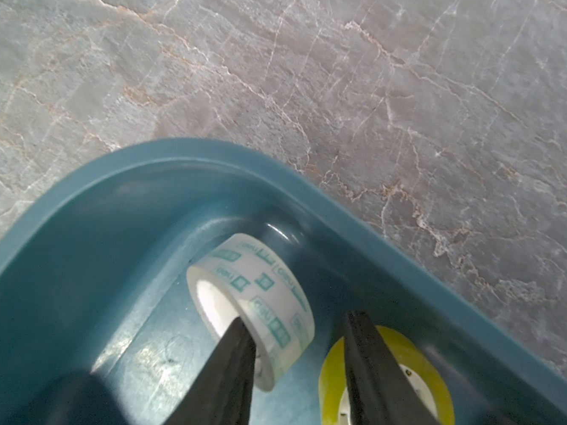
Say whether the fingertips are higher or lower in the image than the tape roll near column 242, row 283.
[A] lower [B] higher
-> [A]
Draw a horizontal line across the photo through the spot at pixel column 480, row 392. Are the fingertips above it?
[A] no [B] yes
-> [B]
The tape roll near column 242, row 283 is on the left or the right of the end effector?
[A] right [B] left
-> [B]
